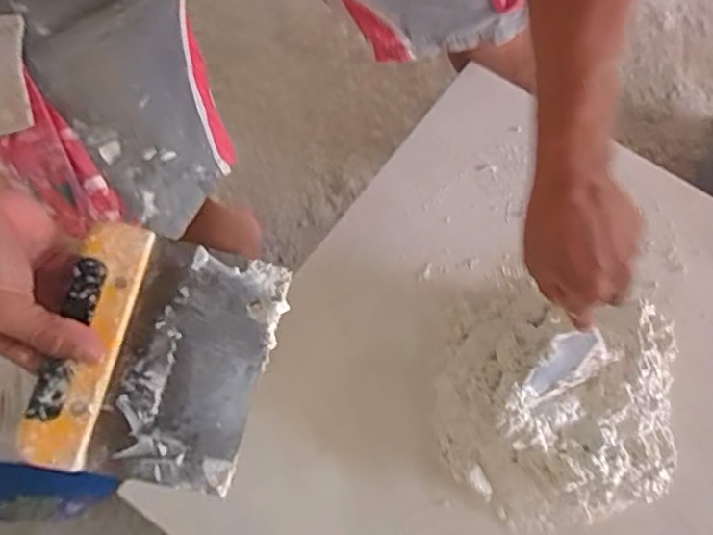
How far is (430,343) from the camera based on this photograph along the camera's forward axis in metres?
0.642

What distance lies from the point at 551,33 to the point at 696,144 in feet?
2.793

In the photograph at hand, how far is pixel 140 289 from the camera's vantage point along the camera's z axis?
1.376 feet

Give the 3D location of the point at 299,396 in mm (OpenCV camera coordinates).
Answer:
(-52, 131, 650)

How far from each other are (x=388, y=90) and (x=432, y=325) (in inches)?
25.13

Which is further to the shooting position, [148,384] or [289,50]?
[289,50]

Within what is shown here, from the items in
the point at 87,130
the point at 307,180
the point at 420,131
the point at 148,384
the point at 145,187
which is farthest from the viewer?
the point at 307,180

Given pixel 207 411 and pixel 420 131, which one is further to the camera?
pixel 420 131

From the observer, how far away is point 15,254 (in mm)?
394

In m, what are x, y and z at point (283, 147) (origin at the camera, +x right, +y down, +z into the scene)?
(-0.119, -0.211, 1.155)

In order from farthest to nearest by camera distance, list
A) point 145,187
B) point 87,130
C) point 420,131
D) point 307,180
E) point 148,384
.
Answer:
point 307,180, point 420,131, point 145,187, point 87,130, point 148,384

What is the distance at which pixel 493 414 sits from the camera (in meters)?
0.534

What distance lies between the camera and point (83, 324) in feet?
1.323

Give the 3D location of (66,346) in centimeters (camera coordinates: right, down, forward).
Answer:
(-16.0, 4.6, 39.5)

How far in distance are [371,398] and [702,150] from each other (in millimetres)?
793

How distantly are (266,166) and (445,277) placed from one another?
574 mm

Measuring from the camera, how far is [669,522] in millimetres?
544

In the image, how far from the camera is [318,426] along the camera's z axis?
2.088ft

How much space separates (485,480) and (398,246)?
0.264 metres

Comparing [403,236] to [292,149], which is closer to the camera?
[403,236]

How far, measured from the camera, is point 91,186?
22.99 inches

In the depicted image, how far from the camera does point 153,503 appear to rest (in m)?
0.632

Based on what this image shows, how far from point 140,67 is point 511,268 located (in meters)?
0.386
